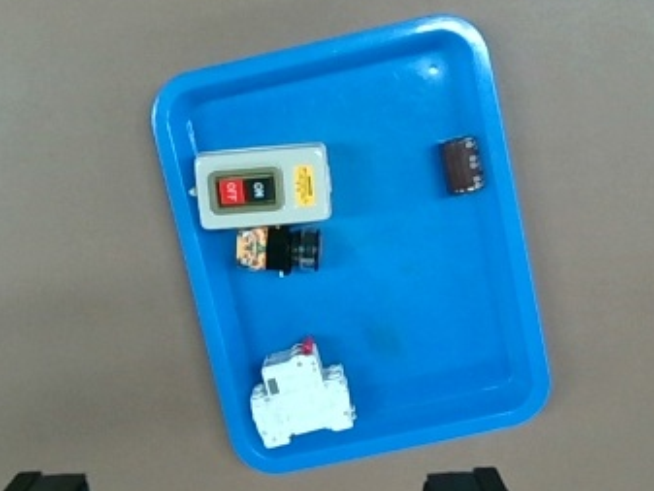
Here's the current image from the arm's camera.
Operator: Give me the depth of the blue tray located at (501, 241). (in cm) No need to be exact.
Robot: The blue tray located at (501, 241) is at a depth of 59cm.
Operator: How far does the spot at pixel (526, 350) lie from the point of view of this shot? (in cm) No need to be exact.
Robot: Measured from the camera, the spot at pixel (526, 350) is 61cm away.
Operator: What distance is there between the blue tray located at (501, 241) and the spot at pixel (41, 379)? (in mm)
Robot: The Euclidean distance from the blue tray located at (501, 241) to the spot at pixel (41, 379) measures 400mm.
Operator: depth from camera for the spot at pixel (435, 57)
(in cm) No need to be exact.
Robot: The spot at pixel (435, 57) sits 59cm from the camera.
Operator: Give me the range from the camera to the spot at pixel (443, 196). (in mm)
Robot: Along the camera's viewing axis, the spot at pixel (443, 196) is 610mm out.
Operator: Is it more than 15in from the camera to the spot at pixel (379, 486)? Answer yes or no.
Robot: Yes.
